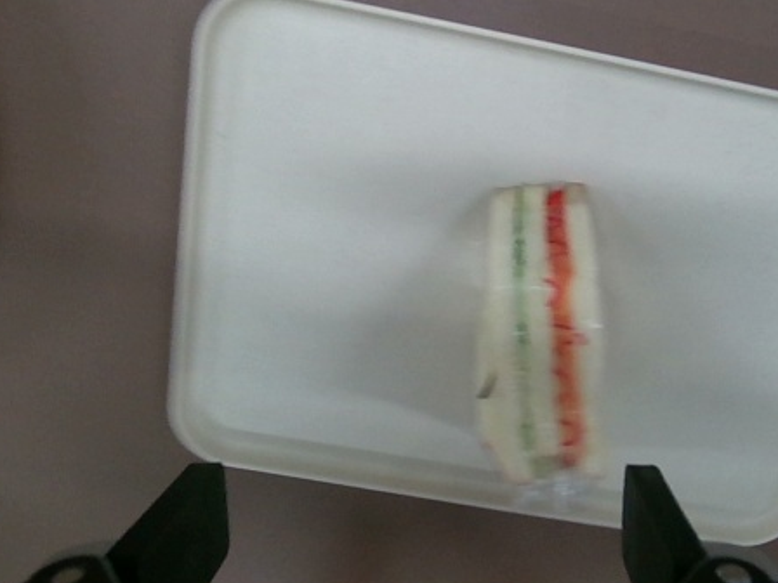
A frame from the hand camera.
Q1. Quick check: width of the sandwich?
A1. approx. 2.3 inches

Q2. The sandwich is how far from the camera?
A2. approx. 12.0 inches

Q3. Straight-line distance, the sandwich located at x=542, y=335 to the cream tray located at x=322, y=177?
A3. approx. 5.6 inches

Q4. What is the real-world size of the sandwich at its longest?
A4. approx. 5.8 inches

